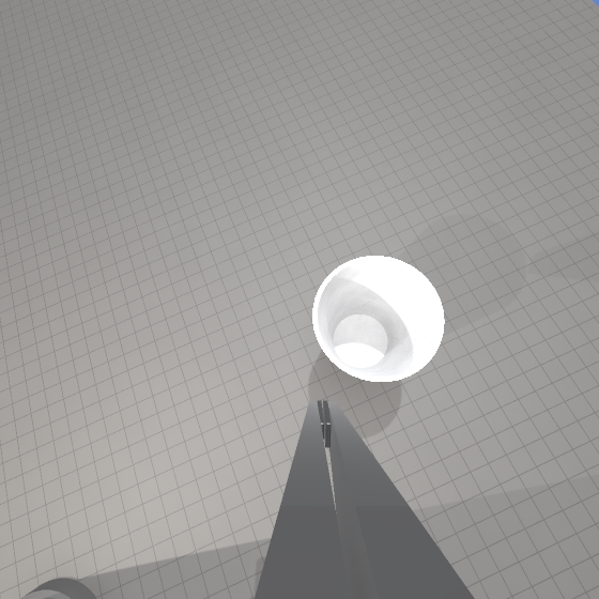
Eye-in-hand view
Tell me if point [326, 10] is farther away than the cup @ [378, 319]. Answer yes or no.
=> yes
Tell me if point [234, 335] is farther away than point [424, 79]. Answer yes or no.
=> no
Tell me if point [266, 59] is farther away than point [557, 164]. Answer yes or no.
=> yes
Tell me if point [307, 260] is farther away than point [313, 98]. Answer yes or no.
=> no
